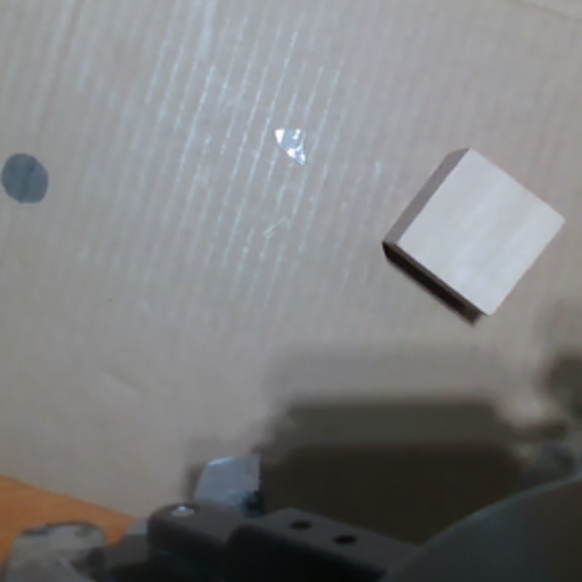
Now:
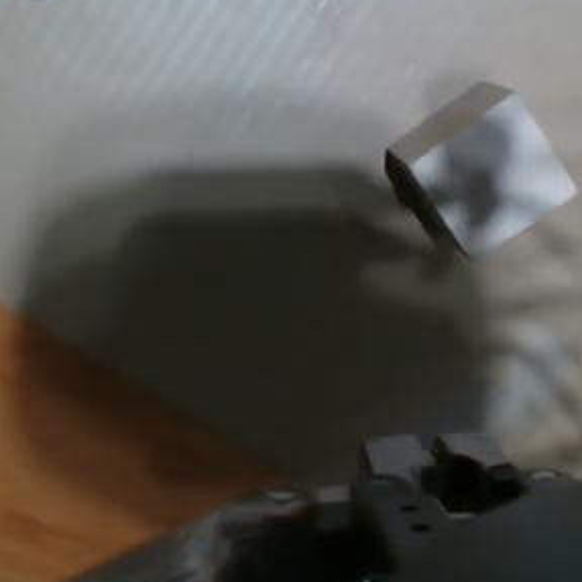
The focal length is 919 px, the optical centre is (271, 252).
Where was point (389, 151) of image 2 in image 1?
[384, 242]
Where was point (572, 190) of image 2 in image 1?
[561, 222]
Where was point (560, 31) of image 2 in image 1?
[505, 88]
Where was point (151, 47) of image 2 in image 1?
[141, 218]
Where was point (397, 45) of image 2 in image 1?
[360, 147]
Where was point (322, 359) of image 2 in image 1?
[390, 463]
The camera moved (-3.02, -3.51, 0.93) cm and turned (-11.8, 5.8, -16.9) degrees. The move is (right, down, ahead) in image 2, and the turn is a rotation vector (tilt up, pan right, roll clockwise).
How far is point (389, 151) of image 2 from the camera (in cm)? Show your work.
Match in image 1: (384, 242)
Lens distortion: small
Without the rotation = (384, 242) rotated by (11.8, -5.8, 16.9) degrees = (319, 73)
Parallax in y = 73 - 151 = -78 px
Pixels from centre = 73 - 252 = -179 px
Depth = (focal length * move down - pixels from centre * move ahead) / parallax = (919 * (-3.51) - (-179) * 0.93) / (-78) = (-3225.69 - (-166.47)) / (-78) = -3059.22 / (-78) = 39.2 cm
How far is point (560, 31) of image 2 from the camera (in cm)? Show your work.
Match in image 1: (505, 88)
Lens distortion: small
Without the rotation = (505, 88) rotated by (11.8, -5.8, 16.9) degrees = (485, -43)
Parallax in x = 485 - 560 = -75 px
Pixels from centre = 485 - 271 = 214 px
Depth = (focal length * move right - pixels from centre * move ahead) / parallax = (919 * (-3.02) - 214 * 0.93) / (-75) = (-2775.38 - 199.02) / (-75) = -2974.4 / (-75) = 39.7 cm
